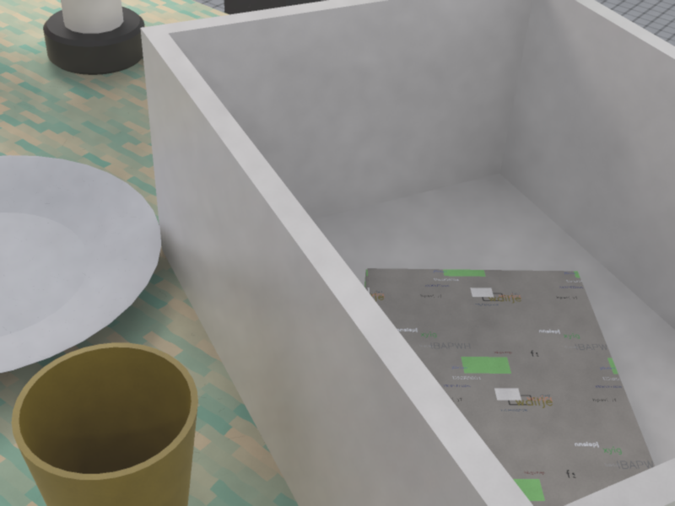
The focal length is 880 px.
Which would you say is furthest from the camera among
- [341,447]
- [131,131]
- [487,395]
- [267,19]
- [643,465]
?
[131,131]

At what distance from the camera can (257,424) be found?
1.670 feet

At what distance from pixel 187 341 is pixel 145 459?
0.407ft

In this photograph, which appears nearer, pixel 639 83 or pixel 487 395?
pixel 487 395

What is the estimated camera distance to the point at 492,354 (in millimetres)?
539

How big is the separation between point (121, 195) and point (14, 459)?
232 mm

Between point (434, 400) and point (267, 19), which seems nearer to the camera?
point (434, 400)

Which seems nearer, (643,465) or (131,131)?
(643,465)

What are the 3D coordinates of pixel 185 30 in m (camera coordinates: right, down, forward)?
(-0.092, -0.135, 0.535)

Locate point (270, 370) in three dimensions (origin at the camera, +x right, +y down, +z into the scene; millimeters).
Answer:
(-35, 61, 458)

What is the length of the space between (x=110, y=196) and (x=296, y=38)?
0.632 feet

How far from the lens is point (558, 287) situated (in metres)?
0.593

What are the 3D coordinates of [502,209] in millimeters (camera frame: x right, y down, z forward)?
(130, -34, 694)

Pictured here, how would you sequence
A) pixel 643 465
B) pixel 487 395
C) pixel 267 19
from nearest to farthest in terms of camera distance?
1. pixel 643 465
2. pixel 487 395
3. pixel 267 19

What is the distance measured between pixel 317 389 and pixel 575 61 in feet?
1.129

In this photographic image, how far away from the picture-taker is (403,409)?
0.314m

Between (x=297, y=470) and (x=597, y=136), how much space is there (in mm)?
322

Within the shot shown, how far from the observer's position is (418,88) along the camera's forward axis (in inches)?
25.32

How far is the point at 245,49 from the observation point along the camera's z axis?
561 millimetres

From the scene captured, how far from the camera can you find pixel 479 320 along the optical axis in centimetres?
56.4

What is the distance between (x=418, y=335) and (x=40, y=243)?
11.11 inches

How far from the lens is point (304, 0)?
193.1 cm

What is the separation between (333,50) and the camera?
0.591 m
